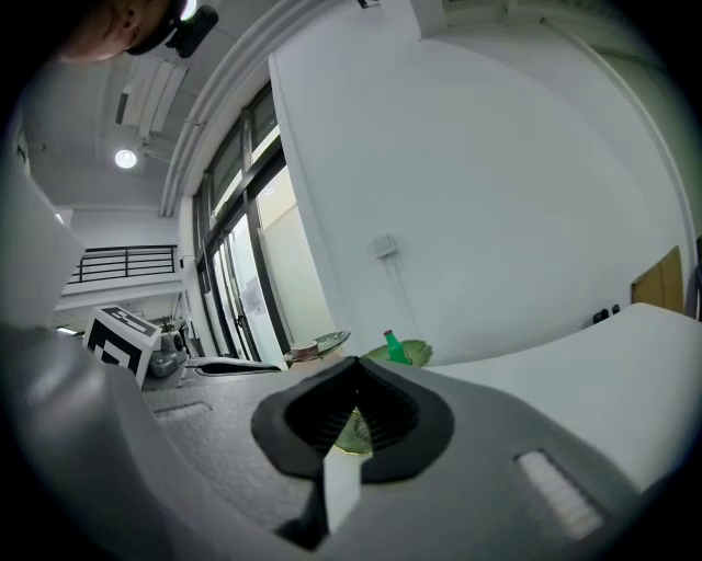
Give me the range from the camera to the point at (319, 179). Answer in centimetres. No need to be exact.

Estimated at 80 centimetres.

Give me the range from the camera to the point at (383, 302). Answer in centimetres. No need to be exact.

Estimated at 71 centimetres.

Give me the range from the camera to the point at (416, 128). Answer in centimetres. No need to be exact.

Estimated at 55 centimetres.

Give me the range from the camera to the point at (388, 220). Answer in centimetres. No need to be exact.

Estimated at 66 centimetres.

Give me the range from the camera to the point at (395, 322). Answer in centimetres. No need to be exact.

Estimated at 69 centimetres.

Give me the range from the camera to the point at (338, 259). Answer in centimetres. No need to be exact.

Estimated at 79 centimetres.

